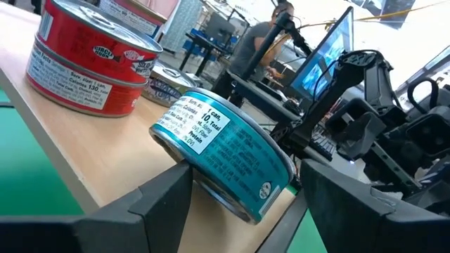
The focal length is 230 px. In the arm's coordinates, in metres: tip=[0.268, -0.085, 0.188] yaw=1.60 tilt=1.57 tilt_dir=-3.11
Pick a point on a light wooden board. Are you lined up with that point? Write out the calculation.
Light wooden board: pixel (57, 147)
Where the gripper would land if it went straight down: (248, 168)
Offset right in the image ~ -0.089 m
Offset up in the image ~ 0.022 m
Image right, in the arm's axes = (cos(yaw), sin(yaw)) = (cos(1.60), sin(1.60)) = (-0.029, 1.000)
Image up, in the arm's axes = (-sin(yaw), cos(yaw)) = (-1.000, -0.029)
Move = offset right * image right + offset up * image up = -0.089 * (-0.029, 1.000) + 0.022 * (-1.000, -0.029) = (-0.019, -0.090) m
New position = tip + move = (0.268, -0.085) + (-0.019, -0.090) = (0.249, -0.175) m
Length of the move = sqrt((-0.019)**2 + (-0.090)**2) = 0.092 m
Lined up (within 0.02 m)? 0.092 >= 0.02, so no
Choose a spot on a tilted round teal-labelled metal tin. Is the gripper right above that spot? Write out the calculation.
Tilted round teal-labelled metal tin: pixel (224, 152)
Where the gripper would land if it went straight down: (248, 168)
Offset right in the image ~ -0.015 m
Offset up in the image ~ -0.006 m, after correcting for the viewing angle (in raw pixels, the point is above the landing spot)
Image right, in the arm's axes = (cos(yaw), sin(yaw)) = (cos(1.60), sin(1.60)) = (-0.029, 1.000)
Image up, in the arm's axes = (-sin(yaw), cos(yaw)) = (-1.000, -0.029)
Move = offset right * image right + offset up * image up = -0.015 * (-0.029, 1.000) + (-0.006) * (-1.000, -0.029) = (0.006, -0.015) m
New position = tip + move = (0.268, -0.085) + (0.006, -0.015) = (0.274, -0.100) m
Length of the move = sqrt(0.006**2 + (-0.015)**2) = 0.016 m
Lined up (within 0.02 m)? 0.016 < 0.02, so yes
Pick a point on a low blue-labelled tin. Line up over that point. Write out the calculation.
Low blue-labelled tin: pixel (169, 83)
Where the gripper would land if it went straight down: (248, 168)
Offset right in the image ~ -0.072 m
Offset up in the image ~ 0.167 m
Image right, in the arm's axes = (cos(yaw), sin(yaw)) = (cos(1.60), sin(1.60)) = (-0.029, 1.000)
Image up, in the arm's axes = (-sin(yaw), cos(yaw)) = (-1.000, -0.029)
Move = offset right * image right + offset up * image up = -0.072 * (-0.029, 1.000) + 0.167 * (-1.000, -0.029) = (-0.165, -0.077) m
New position = tip + move = (0.268, -0.085) + (-0.165, -0.077) = (0.103, -0.162) m
Length of the move = sqrt((-0.165)**2 + (-0.077)**2) = 0.182 m
Lined up to begin with (within 0.02 m)? 0.182 >= 0.02, so no
